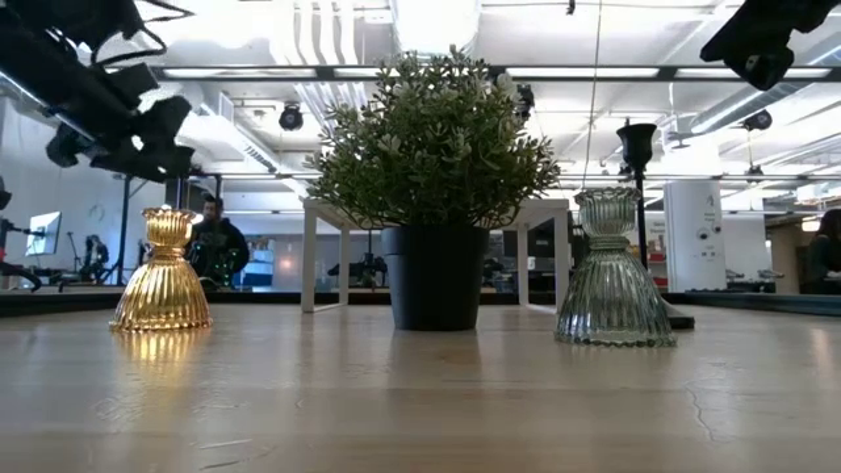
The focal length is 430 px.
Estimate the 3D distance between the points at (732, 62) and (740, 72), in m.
0.02
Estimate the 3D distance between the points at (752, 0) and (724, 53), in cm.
4.8
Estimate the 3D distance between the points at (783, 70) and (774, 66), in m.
0.02
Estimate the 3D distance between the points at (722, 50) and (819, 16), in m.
0.09
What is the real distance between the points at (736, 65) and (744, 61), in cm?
0.9
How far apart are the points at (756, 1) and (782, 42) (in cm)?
4.7
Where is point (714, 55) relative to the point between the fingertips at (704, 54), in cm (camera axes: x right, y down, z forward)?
0.7, 0.2, -0.2
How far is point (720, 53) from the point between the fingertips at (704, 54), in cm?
1.3
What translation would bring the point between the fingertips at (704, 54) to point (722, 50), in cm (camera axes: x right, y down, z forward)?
1.0, 0.0, -0.9
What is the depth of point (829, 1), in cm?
38.8
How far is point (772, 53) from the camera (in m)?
0.42
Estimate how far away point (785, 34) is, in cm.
40.6
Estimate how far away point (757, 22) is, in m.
0.39
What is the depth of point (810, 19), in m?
0.41
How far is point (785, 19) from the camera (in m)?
0.38
